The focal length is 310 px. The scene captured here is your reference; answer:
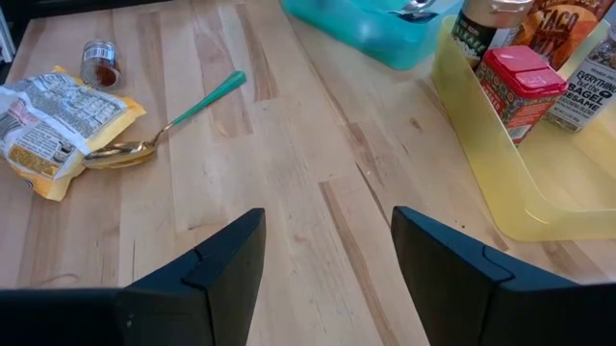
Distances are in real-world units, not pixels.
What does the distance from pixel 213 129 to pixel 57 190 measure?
0.149 meters

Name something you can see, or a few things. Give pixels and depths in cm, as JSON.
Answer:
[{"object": "crinkled yellow-and-silver foil packet", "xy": [53, 119], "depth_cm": 28.8}, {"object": "dark lid", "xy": [99, 60], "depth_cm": 36.5}, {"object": "green handle", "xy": [214, 95], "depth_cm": 36.8}]

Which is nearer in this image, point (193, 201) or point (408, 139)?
point (193, 201)

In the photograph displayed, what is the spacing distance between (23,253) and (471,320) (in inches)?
12.95

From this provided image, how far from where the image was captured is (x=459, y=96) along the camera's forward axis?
0.327 metres

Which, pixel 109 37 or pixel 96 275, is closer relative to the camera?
pixel 96 275

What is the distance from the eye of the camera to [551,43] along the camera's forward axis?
13.64 inches

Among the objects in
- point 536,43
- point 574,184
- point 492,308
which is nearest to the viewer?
point 492,308

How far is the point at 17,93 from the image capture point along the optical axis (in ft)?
0.989

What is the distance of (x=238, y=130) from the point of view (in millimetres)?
339

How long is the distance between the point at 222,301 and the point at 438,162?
29.2 cm

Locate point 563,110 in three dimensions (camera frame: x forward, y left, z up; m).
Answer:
(0.331, -0.272, 0.065)

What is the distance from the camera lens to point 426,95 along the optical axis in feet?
1.229

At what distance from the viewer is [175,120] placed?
34.5 cm

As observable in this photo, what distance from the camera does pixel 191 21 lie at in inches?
18.48

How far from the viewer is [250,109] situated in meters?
0.358

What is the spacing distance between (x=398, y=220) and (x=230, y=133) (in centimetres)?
25.8

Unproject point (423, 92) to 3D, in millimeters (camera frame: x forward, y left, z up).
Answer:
(378, -139, 95)
